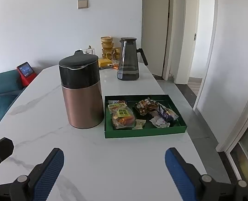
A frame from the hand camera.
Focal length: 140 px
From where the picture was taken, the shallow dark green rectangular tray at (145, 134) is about 47.5 centimetres away.
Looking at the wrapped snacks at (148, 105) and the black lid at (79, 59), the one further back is the wrapped snacks.
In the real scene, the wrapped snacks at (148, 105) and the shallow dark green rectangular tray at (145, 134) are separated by 12.8 centimetres, point to point.
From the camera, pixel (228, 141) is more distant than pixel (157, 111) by 63.8 centimetres.
